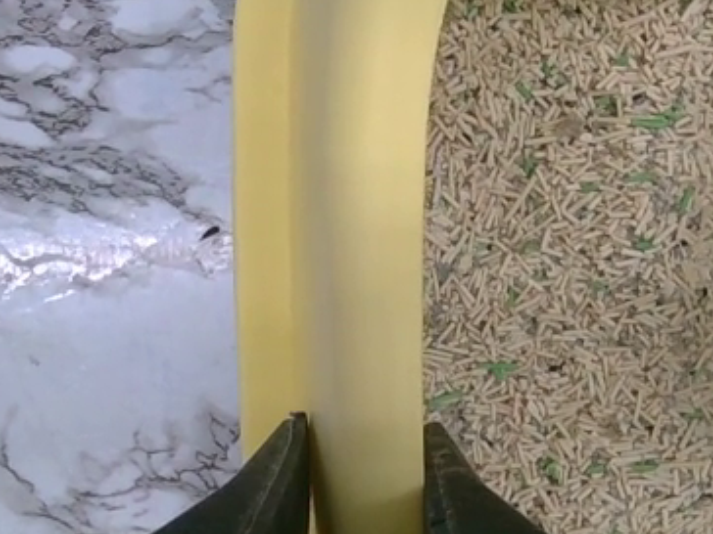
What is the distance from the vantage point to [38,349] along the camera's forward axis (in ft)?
0.81

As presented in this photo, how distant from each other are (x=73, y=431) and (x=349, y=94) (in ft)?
0.58

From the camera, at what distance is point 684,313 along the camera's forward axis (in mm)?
237

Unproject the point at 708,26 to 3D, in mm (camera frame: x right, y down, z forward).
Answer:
(108, -74, 236)

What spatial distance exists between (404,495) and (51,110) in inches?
7.49

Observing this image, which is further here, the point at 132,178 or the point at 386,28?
the point at 132,178

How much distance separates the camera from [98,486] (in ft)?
0.80

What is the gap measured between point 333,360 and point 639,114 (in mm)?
160

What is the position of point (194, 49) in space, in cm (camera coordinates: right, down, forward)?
(-5.1, -6.8, 25.4)

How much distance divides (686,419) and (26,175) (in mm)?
224

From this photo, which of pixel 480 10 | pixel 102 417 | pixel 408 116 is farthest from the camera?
pixel 102 417

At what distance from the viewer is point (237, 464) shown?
24.8 cm

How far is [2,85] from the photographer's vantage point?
0.25 m

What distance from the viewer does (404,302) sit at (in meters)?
0.11

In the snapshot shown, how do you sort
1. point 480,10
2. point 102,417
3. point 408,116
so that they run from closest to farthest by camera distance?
point 408,116 < point 480,10 < point 102,417

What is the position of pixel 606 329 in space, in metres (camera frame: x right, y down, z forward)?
(0.078, 0.020, 0.236)

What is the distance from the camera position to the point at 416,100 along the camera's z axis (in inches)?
4.39

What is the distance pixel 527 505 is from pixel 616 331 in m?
0.06

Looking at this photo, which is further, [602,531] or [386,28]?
[602,531]

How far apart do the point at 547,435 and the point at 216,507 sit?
0.16 meters

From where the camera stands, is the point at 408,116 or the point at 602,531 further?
the point at 602,531

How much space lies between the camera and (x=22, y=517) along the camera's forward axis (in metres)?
0.24

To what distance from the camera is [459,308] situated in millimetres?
235
